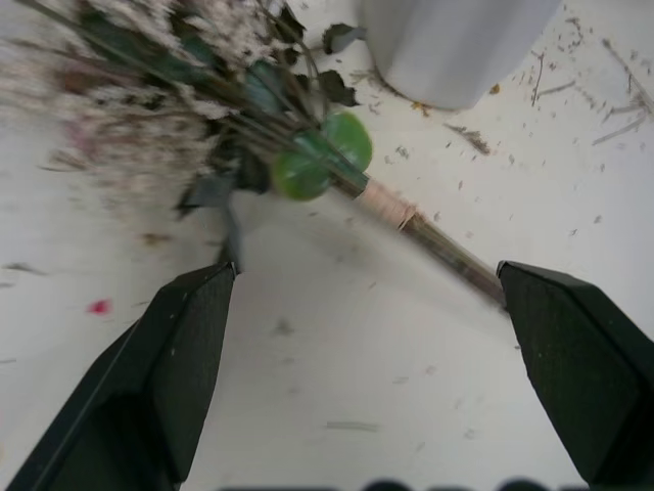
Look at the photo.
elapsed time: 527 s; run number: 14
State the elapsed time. The elapsed time is 527 s.
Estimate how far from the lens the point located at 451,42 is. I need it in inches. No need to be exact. 6 in
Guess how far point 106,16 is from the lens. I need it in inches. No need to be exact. 5 in
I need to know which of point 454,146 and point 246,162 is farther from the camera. Point 454,146
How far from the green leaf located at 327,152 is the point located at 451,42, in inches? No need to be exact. 3 in
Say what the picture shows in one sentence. Two dark gripper fingers are positioned over a white surface where a wrapped bunch of pale flowers and leaves lies near a white container.
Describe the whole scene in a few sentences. A bundle of small pale flowers with green leaves lies on a white surface, its stems bound with a light pinkish wrap. The base of a white container stands near the top, and bits of dry plant debris are scattered around. Two dark gripper fingers reach in from the left and right sides.
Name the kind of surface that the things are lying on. A white, debris-strewn surface
